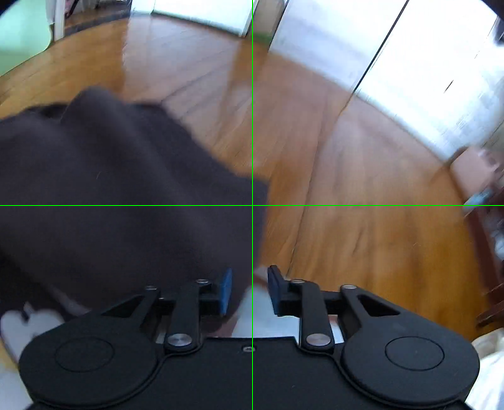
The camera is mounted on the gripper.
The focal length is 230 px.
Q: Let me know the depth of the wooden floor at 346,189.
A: 486 mm
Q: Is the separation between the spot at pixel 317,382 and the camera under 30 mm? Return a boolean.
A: false
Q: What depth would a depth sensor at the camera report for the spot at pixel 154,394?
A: 35 mm
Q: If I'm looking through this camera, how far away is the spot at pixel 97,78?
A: 467 mm
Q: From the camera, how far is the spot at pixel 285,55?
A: 950 mm
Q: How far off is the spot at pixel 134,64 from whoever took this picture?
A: 551 mm
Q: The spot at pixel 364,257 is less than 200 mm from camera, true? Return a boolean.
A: false
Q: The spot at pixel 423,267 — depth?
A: 436 mm
